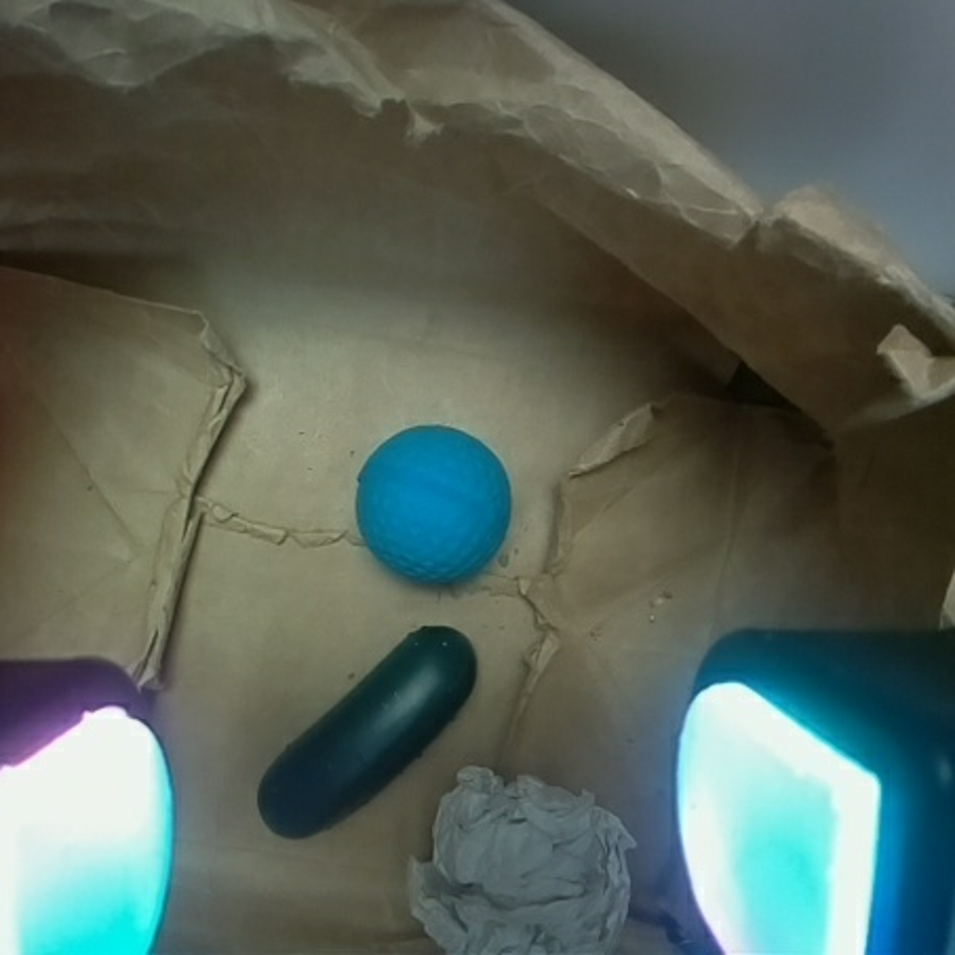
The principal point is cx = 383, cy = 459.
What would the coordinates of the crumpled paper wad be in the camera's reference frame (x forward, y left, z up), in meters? (0.156, -0.032, -0.094)
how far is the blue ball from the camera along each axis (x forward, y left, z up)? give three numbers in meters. (0.171, -0.012, -0.011)
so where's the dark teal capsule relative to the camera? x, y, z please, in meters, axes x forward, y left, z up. (0.186, 0.003, -0.073)
